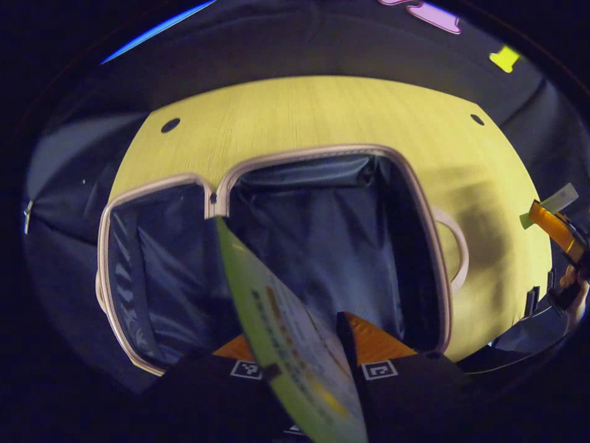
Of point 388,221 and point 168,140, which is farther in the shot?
point 168,140

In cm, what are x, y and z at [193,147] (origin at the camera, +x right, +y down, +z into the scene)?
(-19.7, -16.0, 31.8)

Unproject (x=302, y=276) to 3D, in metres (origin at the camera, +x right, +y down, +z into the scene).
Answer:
(0.008, 0.072, 0.219)

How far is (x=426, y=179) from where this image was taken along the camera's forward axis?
26.2 cm

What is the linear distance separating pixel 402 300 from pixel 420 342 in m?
0.07

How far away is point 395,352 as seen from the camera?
0.207 feet

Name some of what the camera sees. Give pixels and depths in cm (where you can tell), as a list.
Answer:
- large green tube (279, 335)
- pink suitcase (442, 271): 14.2 cm
- wooden table (303, 116): 31.1 cm

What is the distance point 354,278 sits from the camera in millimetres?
211

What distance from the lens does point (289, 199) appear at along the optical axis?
0.25 meters

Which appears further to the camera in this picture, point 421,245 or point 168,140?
point 168,140

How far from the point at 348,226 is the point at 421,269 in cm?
10.4

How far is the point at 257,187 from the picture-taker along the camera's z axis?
0.24 metres

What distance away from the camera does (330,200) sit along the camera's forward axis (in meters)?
0.24

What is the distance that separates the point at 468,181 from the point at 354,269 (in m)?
0.30

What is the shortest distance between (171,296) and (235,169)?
20.1cm

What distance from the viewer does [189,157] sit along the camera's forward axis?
311 millimetres

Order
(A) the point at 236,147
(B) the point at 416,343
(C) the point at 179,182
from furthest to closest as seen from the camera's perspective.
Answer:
1. (A) the point at 236,147
2. (C) the point at 179,182
3. (B) the point at 416,343

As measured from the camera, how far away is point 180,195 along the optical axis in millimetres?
232
